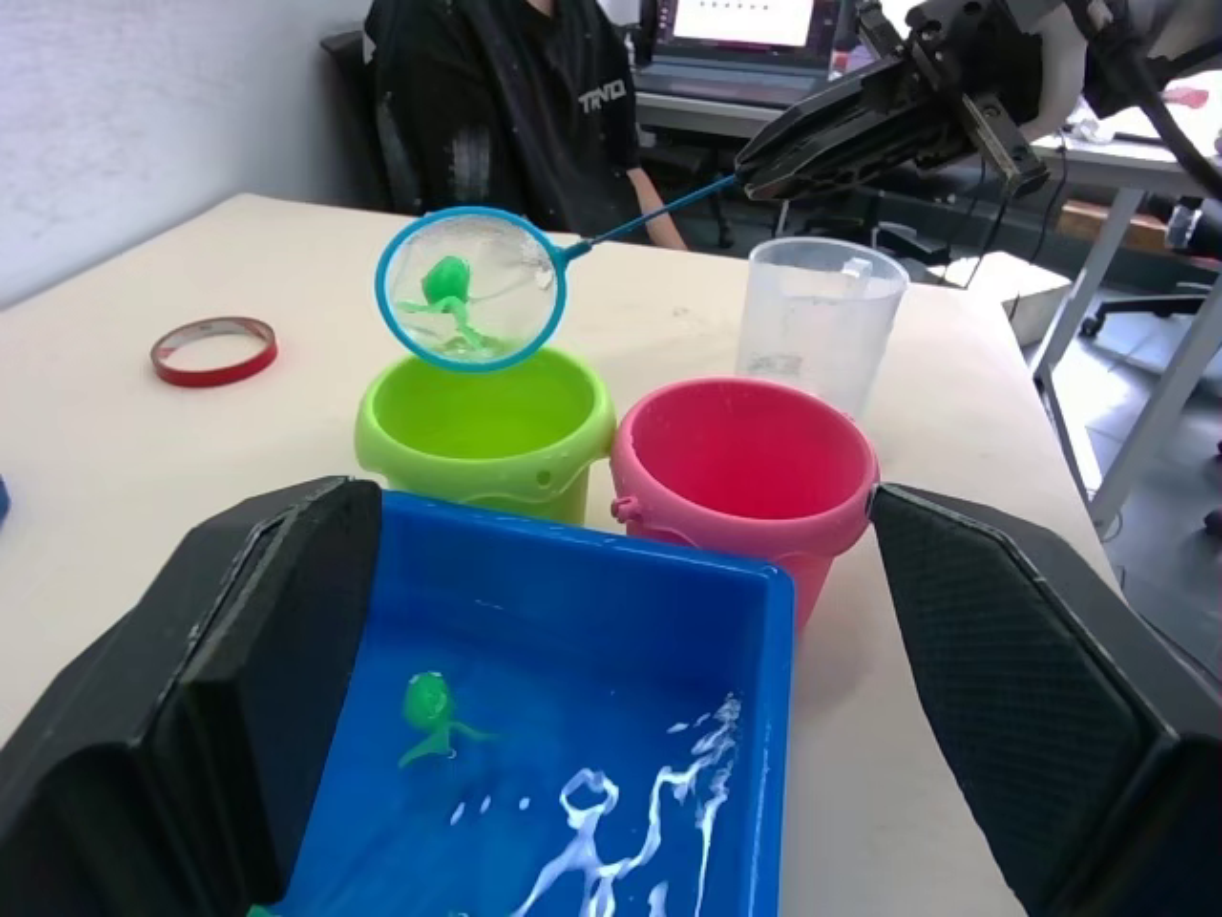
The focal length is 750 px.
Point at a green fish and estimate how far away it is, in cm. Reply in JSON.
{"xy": [426, 702], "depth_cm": 26.3}
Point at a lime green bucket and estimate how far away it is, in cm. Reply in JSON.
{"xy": [520, 459], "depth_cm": 27.8}
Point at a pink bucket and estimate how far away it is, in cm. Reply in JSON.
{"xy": [736, 467], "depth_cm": 33.9}
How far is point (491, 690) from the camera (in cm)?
27.8
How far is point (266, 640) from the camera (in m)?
0.06
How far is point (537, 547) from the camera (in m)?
0.26
